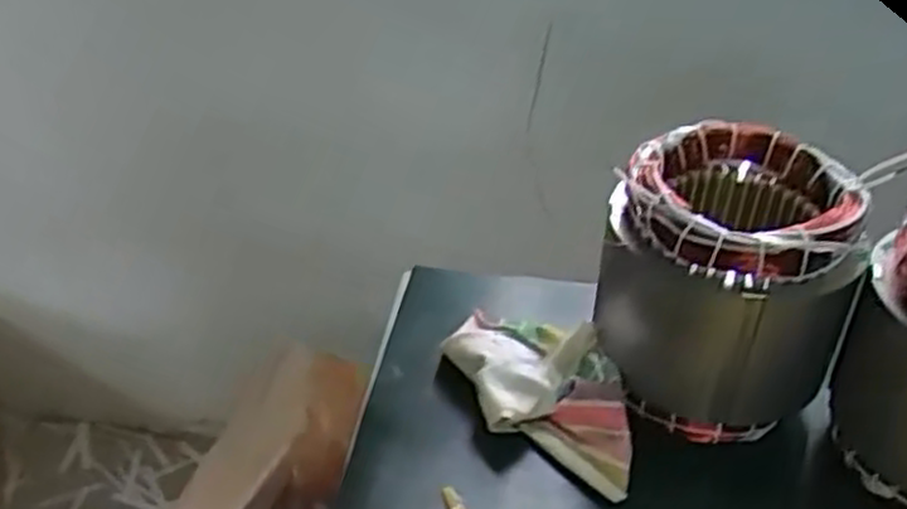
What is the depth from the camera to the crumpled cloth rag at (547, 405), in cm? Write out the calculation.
Edges: (440, 344), (632, 456)
Actual size across the line of sight ≈ 15.0 cm
Size in pixels = √((632 - 440)² + (456 - 344)²) = 222 px
Focal length ≈ 900 px
Depth = focal length · actual size / size in pixels = 900 · 15.0 / 222 = 60.8 cm
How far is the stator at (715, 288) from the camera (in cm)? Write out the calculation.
Edges: (731, 121), (731, 442)
Actual size across the line of sight ≈ 21.2 cm
Size in pixels = 442 - 121 = 321 px
Depth = focal length · actual size / size in pixels = 900 · 21.2 / 321 = 59.4 cm
